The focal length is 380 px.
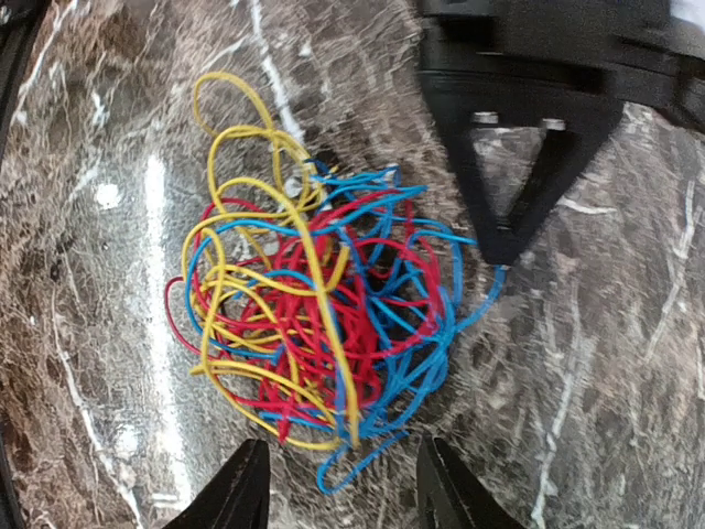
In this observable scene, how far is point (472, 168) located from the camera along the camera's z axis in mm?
112

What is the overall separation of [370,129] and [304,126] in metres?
0.036

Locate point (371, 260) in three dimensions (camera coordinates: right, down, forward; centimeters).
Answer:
(1.3, -0.2, 16.4)

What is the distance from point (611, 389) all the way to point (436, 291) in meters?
0.150

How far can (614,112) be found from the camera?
0.267 feet

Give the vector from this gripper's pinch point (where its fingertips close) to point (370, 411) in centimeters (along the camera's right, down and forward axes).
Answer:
(1.1, 0.7, 5.1)

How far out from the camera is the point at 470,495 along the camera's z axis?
64mm

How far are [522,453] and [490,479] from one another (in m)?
0.024

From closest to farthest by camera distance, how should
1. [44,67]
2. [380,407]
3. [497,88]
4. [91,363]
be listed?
[497,88], [380,407], [91,363], [44,67]

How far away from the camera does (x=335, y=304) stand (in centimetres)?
14.0

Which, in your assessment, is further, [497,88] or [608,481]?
[608,481]

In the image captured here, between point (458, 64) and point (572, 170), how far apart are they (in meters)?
0.051

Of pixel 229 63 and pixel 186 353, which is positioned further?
pixel 229 63

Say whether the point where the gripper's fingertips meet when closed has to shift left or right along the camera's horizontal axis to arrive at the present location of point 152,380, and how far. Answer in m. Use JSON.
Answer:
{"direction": "left", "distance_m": 0.097}

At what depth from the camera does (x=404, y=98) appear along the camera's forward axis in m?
0.205

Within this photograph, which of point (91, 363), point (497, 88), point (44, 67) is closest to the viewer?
point (497, 88)

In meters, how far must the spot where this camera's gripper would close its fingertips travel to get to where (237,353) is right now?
0.074

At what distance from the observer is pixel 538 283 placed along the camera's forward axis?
0.636ft

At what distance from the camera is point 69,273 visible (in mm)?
174

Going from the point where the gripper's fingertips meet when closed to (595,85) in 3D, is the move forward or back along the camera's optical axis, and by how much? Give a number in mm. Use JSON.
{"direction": "back", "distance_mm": 17}

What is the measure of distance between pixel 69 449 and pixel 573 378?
295 millimetres

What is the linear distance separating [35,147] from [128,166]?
8.3cm

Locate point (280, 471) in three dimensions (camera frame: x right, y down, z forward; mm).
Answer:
(-31, 103, 169)

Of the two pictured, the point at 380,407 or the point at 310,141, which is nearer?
the point at 380,407

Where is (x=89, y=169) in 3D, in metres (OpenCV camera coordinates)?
(-0.149, -0.057, 0.184)

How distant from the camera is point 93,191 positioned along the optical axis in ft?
0.598

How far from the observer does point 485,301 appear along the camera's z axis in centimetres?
18.9
